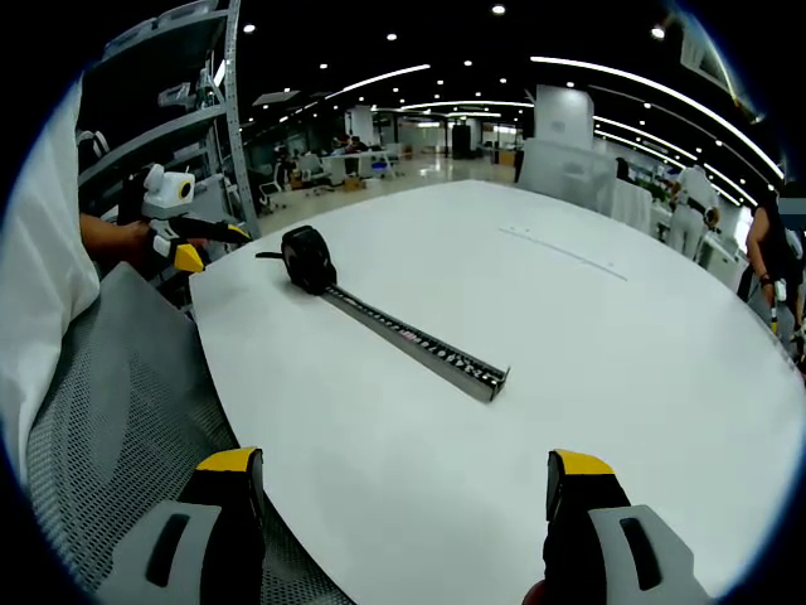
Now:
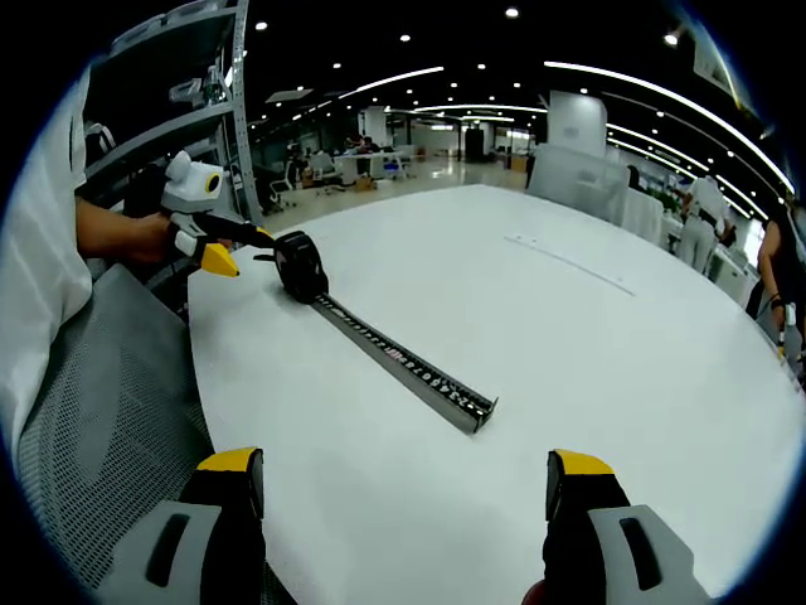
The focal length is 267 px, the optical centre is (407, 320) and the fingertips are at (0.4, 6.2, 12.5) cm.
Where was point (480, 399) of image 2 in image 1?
[493, 370]
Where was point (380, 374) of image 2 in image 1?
[395, 355]
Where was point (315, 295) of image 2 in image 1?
[325, 286]
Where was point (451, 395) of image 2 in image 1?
[466, 368]
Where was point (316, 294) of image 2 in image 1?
[326, 285]
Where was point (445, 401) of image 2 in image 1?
[460, 374]
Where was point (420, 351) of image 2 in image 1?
[431, 332]
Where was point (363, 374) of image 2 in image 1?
[375, 358]
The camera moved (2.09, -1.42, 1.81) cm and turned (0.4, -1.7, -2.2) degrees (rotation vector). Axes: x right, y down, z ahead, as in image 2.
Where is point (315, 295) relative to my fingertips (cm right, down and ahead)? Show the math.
In image 1: (325, 286)
Lens distortion: small
Corrected for the turn = (325, 286) rotated by (-0.4, 1.7, 2.2) degrees = (335, 285)
Shift in x = 335 - 315 = 20 px
Pixels from centre = 335 - 407 = -72 px
Depth = (focal length * move right - pixels from centre * move ahead) / shift = (267 * 2.09 - (-72) * 1.81) / 20 = (558.03 - (-130.32)) / 20 = 688.35 / 20 = 34.4 cm
Right of the camera ≈ -12.3 cm
Down from the camera ≈ -3.3 cm
From the fingertips = (right, down, depth) - fingertips = (-12.3, -3.3, 34.4) - (0.4, 6.2, 12.5) = (-12.7, -9.5, 21.9) cm
Between the fingers? no
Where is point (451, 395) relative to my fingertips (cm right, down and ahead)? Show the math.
In image 1: (466, 368)
Lens distortion: small
Corrected for the turn = (466, 368) rotated by (-0.4, 1.7, 2.2) degrees = (473, 373)
Shift in x = 473 - 451 = 22 px
Pixels from centre = 473 - 407 = 66 px
Depth = (focal length * move right - pixels from centre * move ahead) / shift = (267 * 2.09 - 66 * 1.81) / 22 = (558.03 - 119.46) / 22 = 438.57 / 22 = 19.9 cm
Right of the camera ≈ 3.4 cm
Down from the camera ≈ 5.8 cm
From the fingertips = (right, down, depth) - fingertips = (3.4, 5.8, 19.9) - (0.4, 6.2, 12.5) = (3.0, -0.4, 7.4) cm
Between the fingers? no
